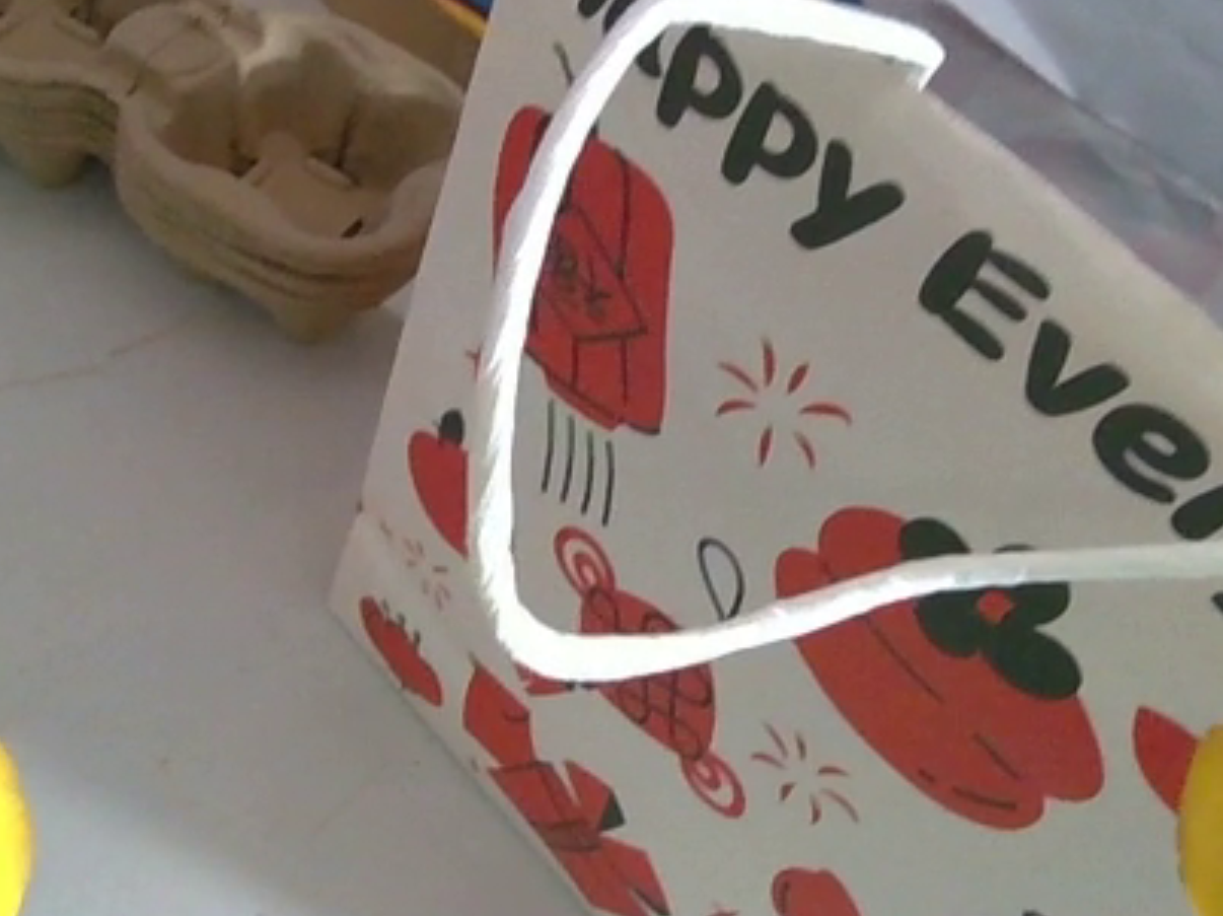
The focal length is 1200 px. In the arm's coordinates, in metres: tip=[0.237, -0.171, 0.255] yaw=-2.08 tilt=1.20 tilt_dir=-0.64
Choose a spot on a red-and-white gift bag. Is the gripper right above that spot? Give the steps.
Red-and-white gift bag: pixel (914, 500)
Spot straight below the gripper: below the image
Gap right in the image ≈ 0.059 m
Gap up in the image ≈ 0.061 m
Image right, in the arm's axes = (cos(yaw), sin(yaw)) = (cos(-2.08), sin(-2.08)) = (-0.487, -0.873)
Image up, in the arm's axes = (-sin(yaw), cos(yaw)) = (0.873, -0.487)
Move = gap right × image right + gap up × image up = 0.059 × (-0.487, -0.873) + 0.061 × (0.873, -0.487) = (0.025, -0.081) m
Target = tip + move = (0.237, -0.171) + (0.025, -0.081) = (0.262, -0.252) m
Length of the move = √(0.025² + (-0.081)²) = 0.085 m
Lined up (within 0.02 m)? 0.085 ≥ 0.02, so no
